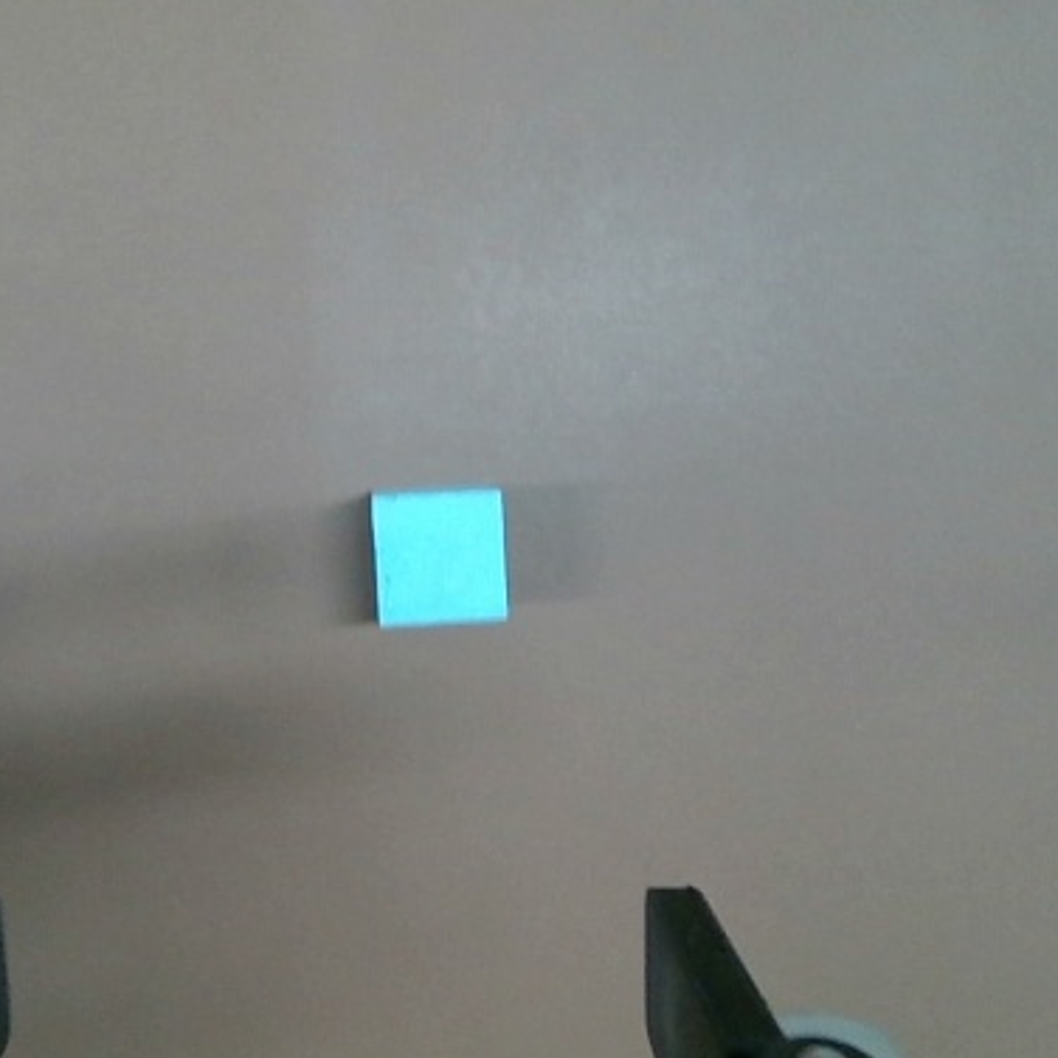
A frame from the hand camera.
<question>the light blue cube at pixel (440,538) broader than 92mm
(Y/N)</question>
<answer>N.</answer>
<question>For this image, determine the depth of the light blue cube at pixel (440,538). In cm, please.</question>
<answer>49.1</answer>
